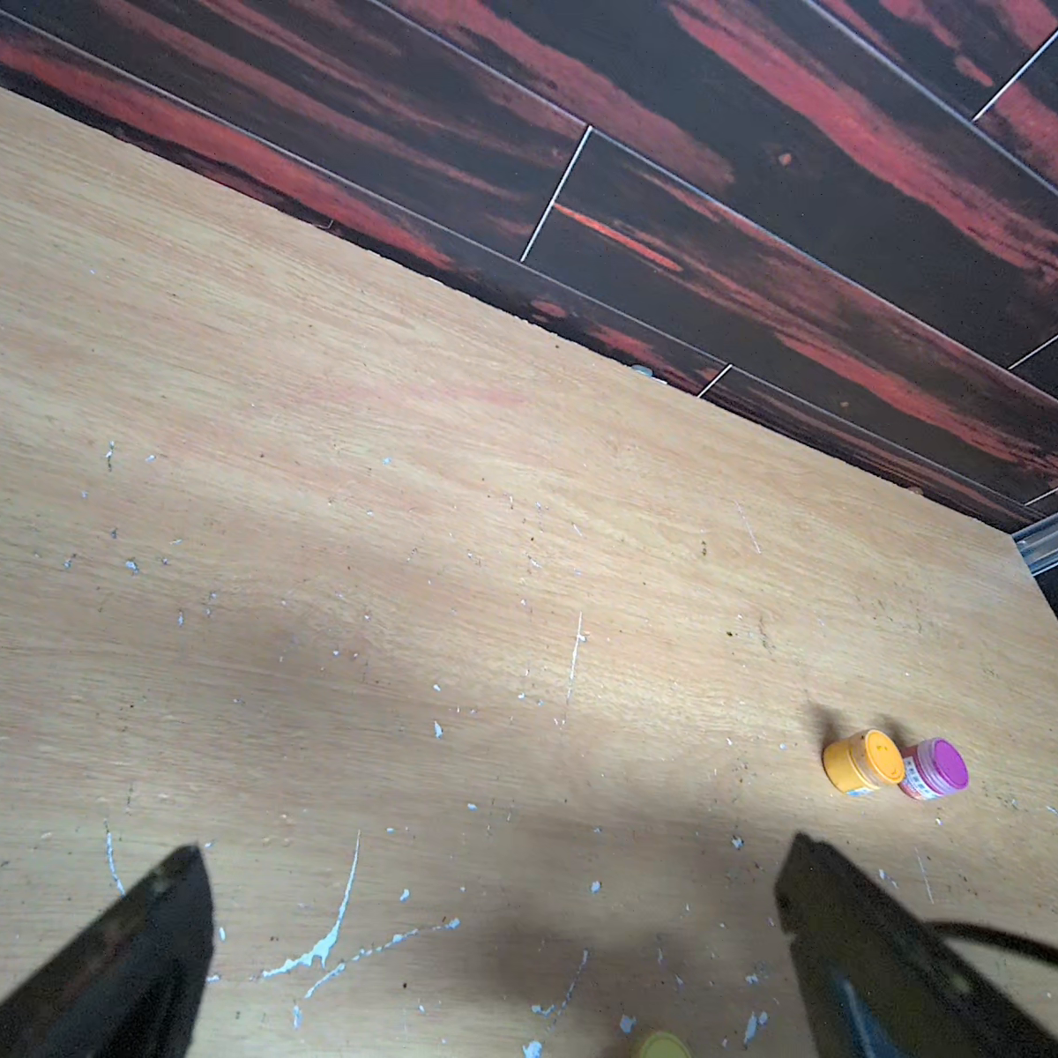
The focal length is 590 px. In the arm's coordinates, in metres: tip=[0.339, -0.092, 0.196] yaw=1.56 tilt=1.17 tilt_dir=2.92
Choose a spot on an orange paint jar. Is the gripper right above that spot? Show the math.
Orange paint jar: at (860, 762)
Going straight down, the gripper lands at: (283, 957)
Error right in the image ≈ 0.331 m
Error up in the image ≈ 0.104 m
Image right, in the arm's axes = (cos(yaw), sin(yaw)) = (cos(1.56), sin(1.56)) = (0.011, 1.000)
Image up, in the arm's axes = (-sin(yaw), cos(yaw)) = (-1.000, 0.011)
Move = error right × image right + error up × image up = 0.331 × (0.011, 1.000) + 0.104 × (-1.000, 0.011) = (-0.100, 0.332) m
New position = tip + move = (0.339, -0.092) + (-0.100, 0.332) = (0.239, 0.240) m
Length of the move = √((-0.100)² + 0.332²) = 0.347 m
Lined up (within 0.02 m)? 0.347 ≥ 0.02, so no
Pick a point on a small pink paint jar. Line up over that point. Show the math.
Small pink paint jar: at (937, 773)
Going straight down, the gripper lands at: (283, 957)
Error right in the image ≈ 0.404 m
Error up in the image ≈ 0.105 m
Image right, in the arm's axes = (cos(yaw), sin(yaw)) = (cos(1.56), sin(1.56)) = (0.011, 1.000)
Image up, in the arm's axes = (-sin(yaw), cos(yaw)) = (-1.000, 0.011)
Move = error right × image right + error up × image up = 0.404 × (0.011, 1.000) + 0.105 × (-1.000, 0.011) = (-0.101, 0.405) m
New position = tip + move = (0.339, -0.092) + (-0.101, 0.405) = (0.238, 0.313) m
Length of the move = √((-0.101)² + 0.405²) = 0.417 m
Already lined up (within 0.02 m)? 0.417 ≥ 0.02, so no
